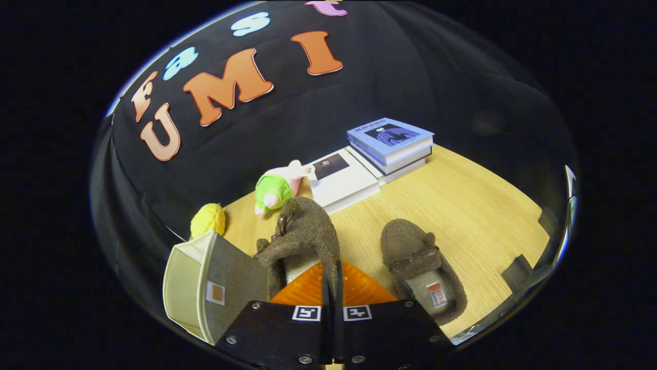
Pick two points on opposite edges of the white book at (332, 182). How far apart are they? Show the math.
Real size ≈ 16.4 cm
Endpoints: (312, 192), (365, 168)
Apparent size = √((365 - 312)² + (192 - 168)²) = 58 px
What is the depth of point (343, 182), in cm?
43.6
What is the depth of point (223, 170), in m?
0.659
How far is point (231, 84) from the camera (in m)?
0.442
